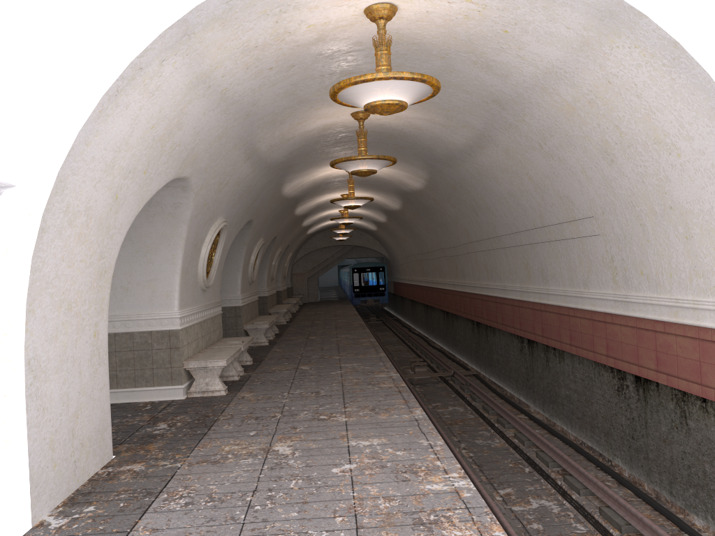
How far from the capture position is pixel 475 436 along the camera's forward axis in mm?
10099

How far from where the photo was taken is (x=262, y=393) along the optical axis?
8692mm

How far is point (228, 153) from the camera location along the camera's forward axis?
26.4 feet

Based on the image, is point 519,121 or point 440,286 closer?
point 519,121

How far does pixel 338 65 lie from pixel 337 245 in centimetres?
2652

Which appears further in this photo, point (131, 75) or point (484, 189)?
point (484, 189)

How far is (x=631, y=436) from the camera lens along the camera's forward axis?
296 inches

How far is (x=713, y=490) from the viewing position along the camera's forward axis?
5.93 m

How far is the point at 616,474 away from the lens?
7.44 metres

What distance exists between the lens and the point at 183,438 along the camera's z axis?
21.2 ft

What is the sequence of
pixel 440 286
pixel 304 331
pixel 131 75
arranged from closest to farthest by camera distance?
pixel 131 75 → pixel 304 331 → pixel 440 286

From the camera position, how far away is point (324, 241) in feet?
109

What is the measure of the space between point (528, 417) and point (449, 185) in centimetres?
483

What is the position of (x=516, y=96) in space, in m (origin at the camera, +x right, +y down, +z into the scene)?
(1.80, -1.94, 7.01)

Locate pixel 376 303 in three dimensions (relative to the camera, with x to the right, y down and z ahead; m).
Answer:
(1.14, 2.13, 36.61)

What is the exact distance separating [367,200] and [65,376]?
965 cm

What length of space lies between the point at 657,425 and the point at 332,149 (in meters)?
7.26

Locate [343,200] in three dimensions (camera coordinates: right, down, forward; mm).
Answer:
(-302, -1496, 13744)

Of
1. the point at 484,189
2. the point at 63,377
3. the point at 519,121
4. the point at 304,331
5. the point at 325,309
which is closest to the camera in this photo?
the point at 63,377

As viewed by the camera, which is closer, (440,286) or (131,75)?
(131,75)

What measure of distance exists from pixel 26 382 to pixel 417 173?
10060 millimetres

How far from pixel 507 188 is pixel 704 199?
463 cm

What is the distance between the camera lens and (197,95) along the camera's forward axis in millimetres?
5737
